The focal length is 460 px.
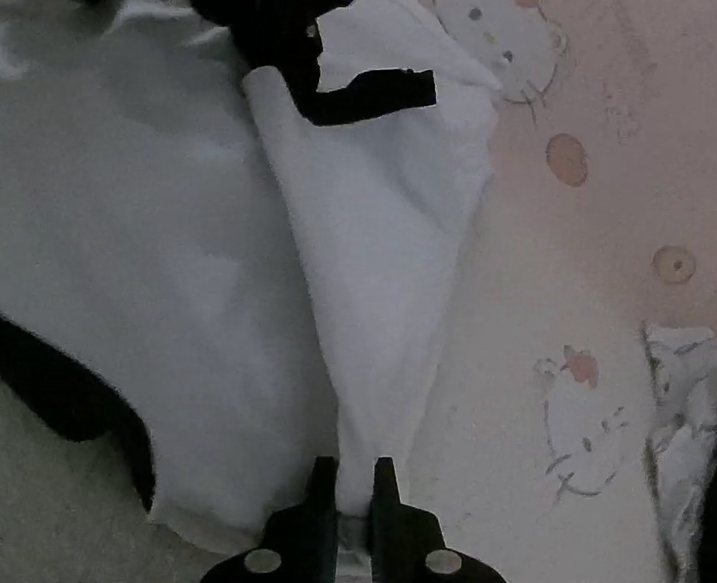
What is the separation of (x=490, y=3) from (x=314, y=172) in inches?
14.52

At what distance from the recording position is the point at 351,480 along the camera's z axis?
0.112 m

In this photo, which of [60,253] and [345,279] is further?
[345,279]

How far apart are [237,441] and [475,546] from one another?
0.117 metres

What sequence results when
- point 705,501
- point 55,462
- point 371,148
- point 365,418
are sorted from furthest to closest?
point 705,501, point 371,148, point 365,418, point 55,462

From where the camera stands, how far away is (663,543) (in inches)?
10.85

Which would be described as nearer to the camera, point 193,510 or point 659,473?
point 193,510

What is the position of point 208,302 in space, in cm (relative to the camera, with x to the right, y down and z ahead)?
(-4.3, 0.3, 12.8)

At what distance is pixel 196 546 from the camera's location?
10.5 centimetres

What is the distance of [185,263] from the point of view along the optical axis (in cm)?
12.8

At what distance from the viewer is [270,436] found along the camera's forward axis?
12.3 centimetres

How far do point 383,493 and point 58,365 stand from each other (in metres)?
0.088

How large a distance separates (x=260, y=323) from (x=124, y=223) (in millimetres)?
51

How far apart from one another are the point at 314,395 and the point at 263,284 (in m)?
0.037

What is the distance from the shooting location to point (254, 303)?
0.136 meters

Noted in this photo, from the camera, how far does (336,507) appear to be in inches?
3.92

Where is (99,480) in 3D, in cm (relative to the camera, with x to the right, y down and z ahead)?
(-6.8, 4.8, 9.9)

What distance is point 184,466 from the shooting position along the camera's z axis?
0.109 metres

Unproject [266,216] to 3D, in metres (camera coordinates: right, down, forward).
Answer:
(-0.029, -0.025, 0.145)

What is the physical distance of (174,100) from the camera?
0.141m

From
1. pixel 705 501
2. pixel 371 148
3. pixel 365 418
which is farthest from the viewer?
pixel 705 501

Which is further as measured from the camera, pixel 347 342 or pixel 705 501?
pixel 705 501
